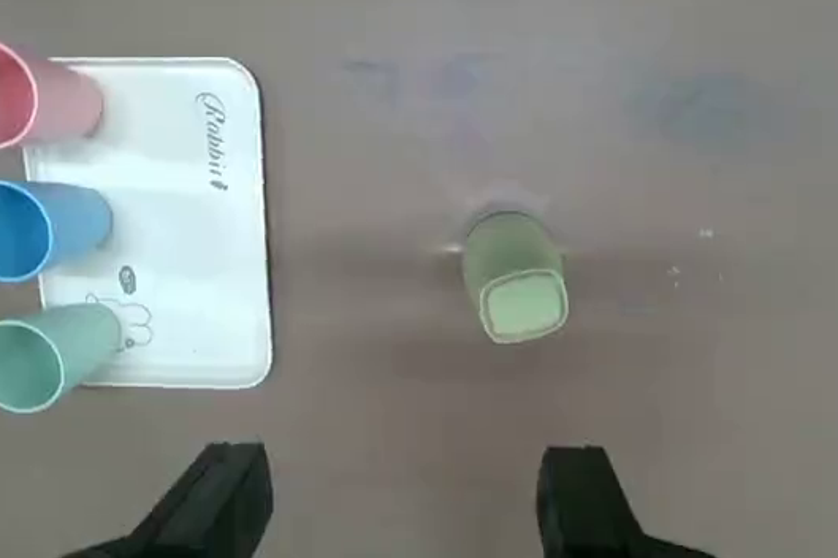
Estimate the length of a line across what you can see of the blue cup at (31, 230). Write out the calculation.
Actual span ≈ 7.8 cm
Opposite edges: (31, 181), (31, 278)
Span in pixels = 278 − 181 = 97 px
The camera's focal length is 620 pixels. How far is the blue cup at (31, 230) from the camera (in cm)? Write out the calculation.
Depth = focal length × actual span / span in pixels = 620 × 7.8 / 97 = 49.9 cm
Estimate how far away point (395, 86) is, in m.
0.538
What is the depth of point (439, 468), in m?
0.607
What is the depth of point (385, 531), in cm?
62.4
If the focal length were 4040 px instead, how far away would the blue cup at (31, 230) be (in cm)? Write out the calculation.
Depth = focal length × actual span / span in pixels = 4040 × 7.8 / 97 = 324.9 cm
